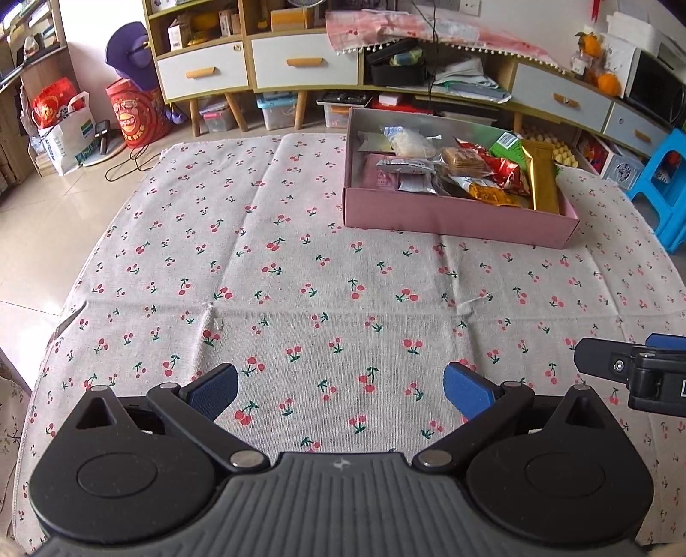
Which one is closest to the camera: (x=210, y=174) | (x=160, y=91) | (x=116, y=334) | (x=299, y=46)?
(x=116, y=334)

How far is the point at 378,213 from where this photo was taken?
27.7 centimetres

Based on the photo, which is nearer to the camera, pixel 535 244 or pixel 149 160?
pixel 535 244

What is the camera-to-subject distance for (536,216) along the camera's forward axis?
0.259m

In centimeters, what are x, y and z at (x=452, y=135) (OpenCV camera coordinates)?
(15.4, -21.5, 38.4)

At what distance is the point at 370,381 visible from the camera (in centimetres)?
20.7

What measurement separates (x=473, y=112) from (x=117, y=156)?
1.513m

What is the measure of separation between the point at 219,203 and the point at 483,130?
1.177 feet

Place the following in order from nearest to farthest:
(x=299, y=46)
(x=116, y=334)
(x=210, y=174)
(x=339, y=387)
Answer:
(x=339, y=387) → (x=116, y=334) → (x=210, y=174) → (x=299, y=46)

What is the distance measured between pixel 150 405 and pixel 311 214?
0.257 metres

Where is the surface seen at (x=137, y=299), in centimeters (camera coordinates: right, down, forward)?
(-18.4, 0.8, 24.9)

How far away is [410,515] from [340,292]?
0.211 m

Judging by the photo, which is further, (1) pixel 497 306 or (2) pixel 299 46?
(2) pixel 299 46

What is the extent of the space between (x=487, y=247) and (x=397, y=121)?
21.9 cm

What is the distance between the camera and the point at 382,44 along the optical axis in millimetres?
783

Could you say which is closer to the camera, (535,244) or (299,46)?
(535,244)

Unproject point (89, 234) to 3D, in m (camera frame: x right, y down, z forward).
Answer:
(-0.864, -0.195, 0.836)

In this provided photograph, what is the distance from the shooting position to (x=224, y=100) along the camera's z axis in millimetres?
1021

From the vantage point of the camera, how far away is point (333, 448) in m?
0.180

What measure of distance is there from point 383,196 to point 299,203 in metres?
0.098

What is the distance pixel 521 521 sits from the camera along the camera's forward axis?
3.7cm

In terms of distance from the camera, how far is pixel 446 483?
0.051 metres

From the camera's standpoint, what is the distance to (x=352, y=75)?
2.922ft
